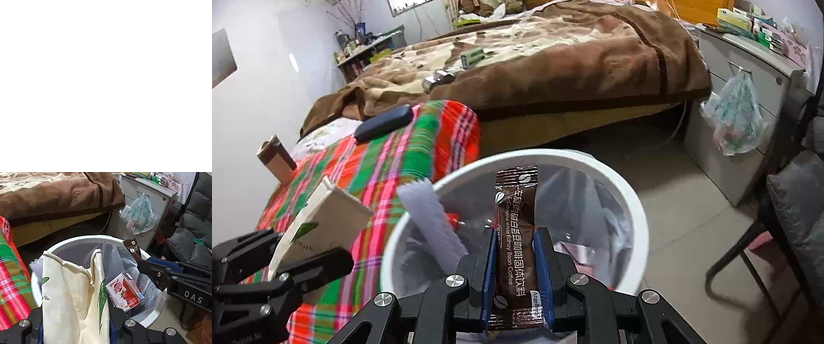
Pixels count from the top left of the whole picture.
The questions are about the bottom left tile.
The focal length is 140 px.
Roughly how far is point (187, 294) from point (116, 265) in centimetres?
24.5

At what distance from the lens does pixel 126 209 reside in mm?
947

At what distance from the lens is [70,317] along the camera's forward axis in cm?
8.5

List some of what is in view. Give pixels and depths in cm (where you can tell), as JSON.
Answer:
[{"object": "crumpled cream paper cup", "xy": [73, 305], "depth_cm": 9.5}, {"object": "brown blanket", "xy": [34, 191], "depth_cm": 55.3}, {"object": "dark chair", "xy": [205, 228]}, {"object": "red carton", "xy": [125, 290], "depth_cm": 26.9}, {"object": "white trash bin", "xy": [80, 240], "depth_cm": 31.3}]

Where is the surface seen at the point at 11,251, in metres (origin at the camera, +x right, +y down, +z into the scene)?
(-0.197, -0.015, 0.245)

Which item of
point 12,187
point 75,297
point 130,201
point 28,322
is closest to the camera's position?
point 28,322

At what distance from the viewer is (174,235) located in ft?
1.98

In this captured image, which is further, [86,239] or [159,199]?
[159,199]

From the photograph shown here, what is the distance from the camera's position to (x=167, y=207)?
32.26 inches

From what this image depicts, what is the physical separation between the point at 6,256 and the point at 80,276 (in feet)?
0.65

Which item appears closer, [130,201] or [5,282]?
[5,282]

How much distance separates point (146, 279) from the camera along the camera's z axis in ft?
0.96

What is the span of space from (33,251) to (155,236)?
2.790ft

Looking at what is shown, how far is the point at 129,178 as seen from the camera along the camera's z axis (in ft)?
2.76

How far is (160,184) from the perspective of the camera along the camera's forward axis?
90.8cm

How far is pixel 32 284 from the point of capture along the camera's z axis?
193 millimetres

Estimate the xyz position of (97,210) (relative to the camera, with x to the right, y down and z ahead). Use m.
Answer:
(-0.046, -0.318, 0.900)

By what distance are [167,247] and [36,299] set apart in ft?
1.89
